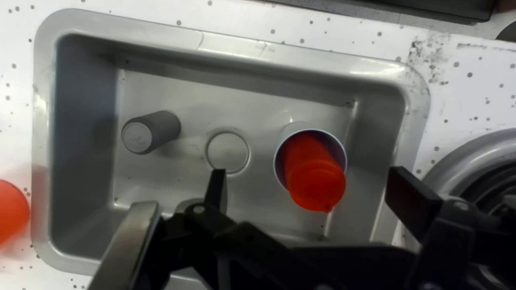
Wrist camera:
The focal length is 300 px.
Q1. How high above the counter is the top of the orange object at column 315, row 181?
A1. 0.029 meters.

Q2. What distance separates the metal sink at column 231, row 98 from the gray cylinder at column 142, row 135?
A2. 0.084 meters.

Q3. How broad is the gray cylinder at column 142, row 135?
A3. 0.025 meters.

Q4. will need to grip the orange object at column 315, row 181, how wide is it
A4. 0.034 meters.

